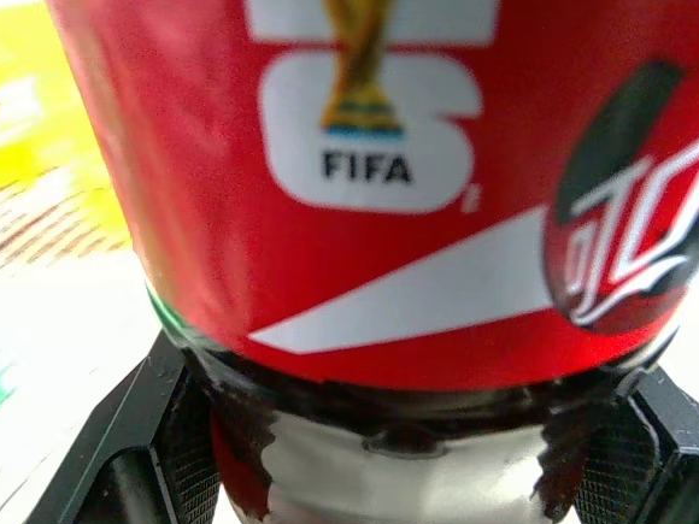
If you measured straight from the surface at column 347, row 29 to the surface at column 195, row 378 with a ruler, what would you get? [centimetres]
4.7 cm

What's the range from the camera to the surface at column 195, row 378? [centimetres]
6.3 cm

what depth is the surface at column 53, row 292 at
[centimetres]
22.6 cm

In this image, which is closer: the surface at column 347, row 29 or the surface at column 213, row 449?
the surface at column 347, row 29

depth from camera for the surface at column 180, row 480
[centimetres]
6.4 cm

